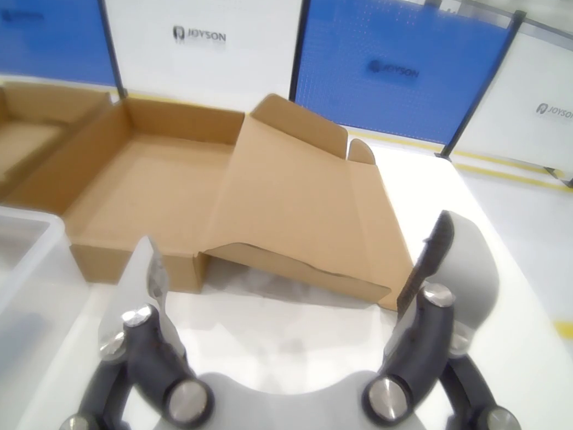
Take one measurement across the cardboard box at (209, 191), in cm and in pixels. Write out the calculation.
Actual size ≈ 49.3 cm
Endpoints: (29, 176), (391, 207)
Apparent size = √((391 − 29)² + (207 − 176)²) = 363 px
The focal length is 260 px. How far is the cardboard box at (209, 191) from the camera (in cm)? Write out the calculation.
Distance = focal length × actual size ÷ apparent size = 260 × 49.3 ÷ 363 = 35.3 cm
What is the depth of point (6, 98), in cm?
44.1
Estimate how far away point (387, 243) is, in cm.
37.8
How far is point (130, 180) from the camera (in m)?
0.397
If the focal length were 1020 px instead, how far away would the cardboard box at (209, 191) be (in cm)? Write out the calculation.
Distance = focal length × actual size ÷ apparent size = 1020 × 49.3 ÷ 363 = 138.5 cm
